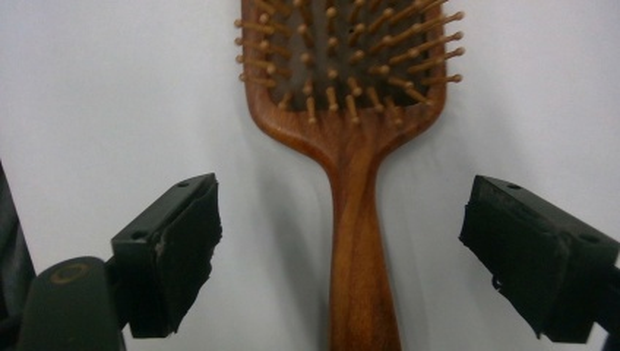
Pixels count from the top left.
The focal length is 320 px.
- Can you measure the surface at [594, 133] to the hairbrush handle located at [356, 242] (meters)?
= 0.127
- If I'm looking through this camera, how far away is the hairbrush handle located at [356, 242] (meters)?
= 0.127
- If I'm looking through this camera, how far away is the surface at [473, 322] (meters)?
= 0.144
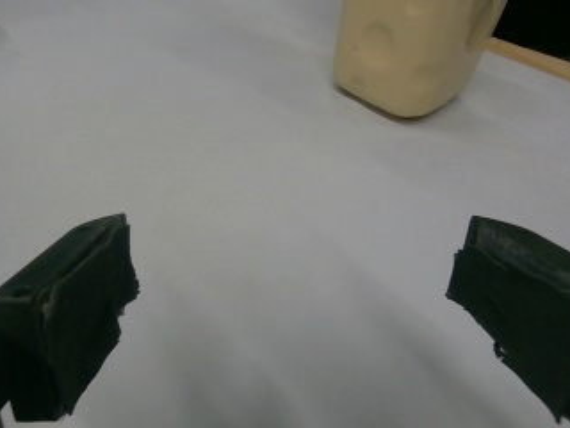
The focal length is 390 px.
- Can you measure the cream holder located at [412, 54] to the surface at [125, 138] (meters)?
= 0.188
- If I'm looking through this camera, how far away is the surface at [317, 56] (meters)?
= 0.346
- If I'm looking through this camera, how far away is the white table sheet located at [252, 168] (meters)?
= 0.234
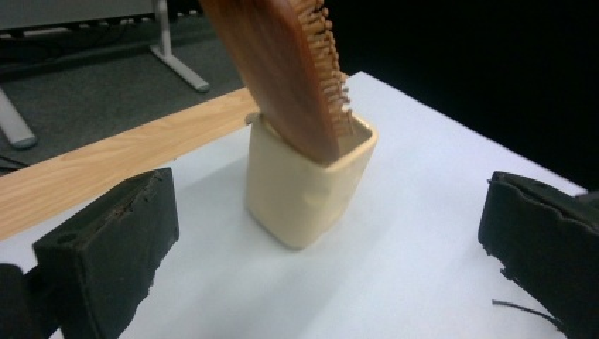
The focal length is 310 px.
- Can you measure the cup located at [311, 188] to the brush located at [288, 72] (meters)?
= 0.098
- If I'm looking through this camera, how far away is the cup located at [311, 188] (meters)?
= 0.223
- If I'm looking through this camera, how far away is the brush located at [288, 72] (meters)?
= 0.147
